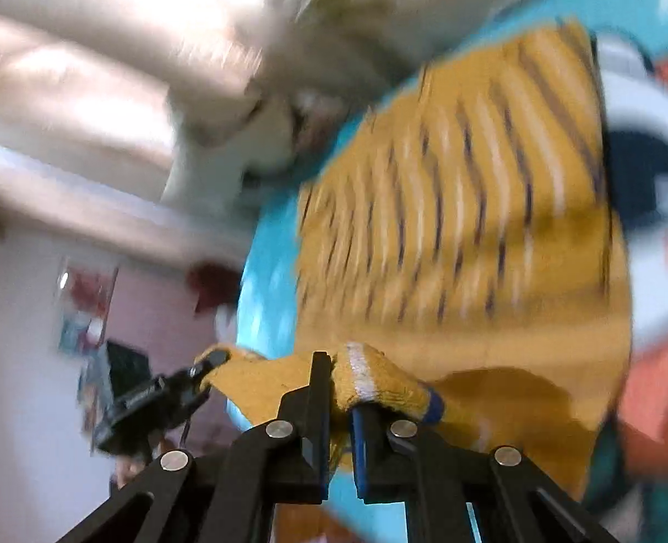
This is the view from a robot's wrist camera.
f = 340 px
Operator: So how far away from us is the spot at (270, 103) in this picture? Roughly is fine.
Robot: 45 centimeters
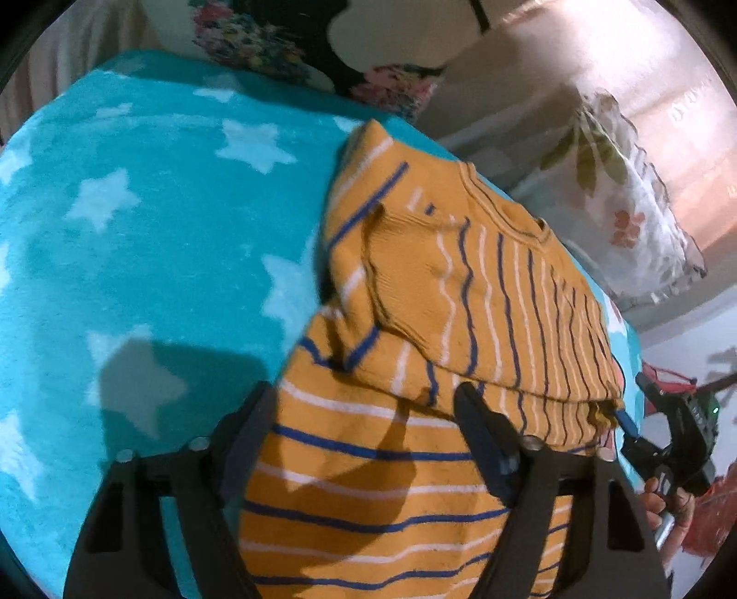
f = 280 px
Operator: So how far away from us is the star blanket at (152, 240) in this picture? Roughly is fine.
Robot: 12 centimeters
